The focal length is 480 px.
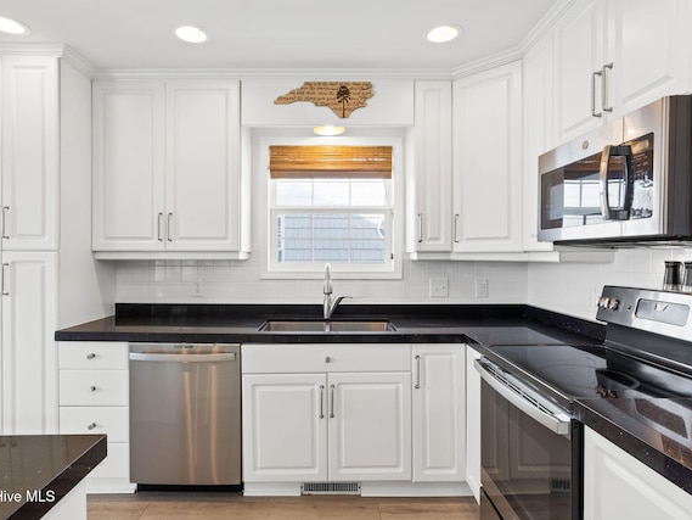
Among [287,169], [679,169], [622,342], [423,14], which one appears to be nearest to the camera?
[679,169]

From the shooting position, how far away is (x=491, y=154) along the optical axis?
8.65 feet

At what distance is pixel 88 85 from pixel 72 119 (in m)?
0.28

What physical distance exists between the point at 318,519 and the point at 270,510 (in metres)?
0.25

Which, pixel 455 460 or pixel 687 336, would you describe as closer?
pixel 687 336

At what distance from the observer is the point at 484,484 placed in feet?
6.90

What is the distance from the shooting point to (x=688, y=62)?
4.43ft

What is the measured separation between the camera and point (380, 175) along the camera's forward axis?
3132mm

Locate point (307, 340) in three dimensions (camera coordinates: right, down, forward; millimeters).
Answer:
(-195, 400, 2402)

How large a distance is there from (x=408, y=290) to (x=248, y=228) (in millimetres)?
1080

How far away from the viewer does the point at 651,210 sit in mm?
1411

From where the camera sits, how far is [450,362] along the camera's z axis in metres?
2.43

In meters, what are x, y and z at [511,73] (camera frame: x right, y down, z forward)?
(0.87, -0.98, 2.57)

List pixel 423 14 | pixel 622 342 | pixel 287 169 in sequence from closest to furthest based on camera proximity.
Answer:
pixel 622 342 < pixel 423 14 < pixel 287 169

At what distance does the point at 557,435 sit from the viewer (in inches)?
54.7

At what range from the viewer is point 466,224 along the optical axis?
2.74 m

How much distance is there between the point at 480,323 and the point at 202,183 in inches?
70.7

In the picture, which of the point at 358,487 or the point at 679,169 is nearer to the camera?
the point at 679,169

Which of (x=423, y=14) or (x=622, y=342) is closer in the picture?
(x=622, y=342)

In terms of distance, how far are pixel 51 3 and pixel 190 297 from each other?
1.70 m

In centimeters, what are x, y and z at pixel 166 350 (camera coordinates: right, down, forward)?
(-90, 45, 240)

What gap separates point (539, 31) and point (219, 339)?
2.14 meters

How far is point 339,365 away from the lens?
242 centimetres
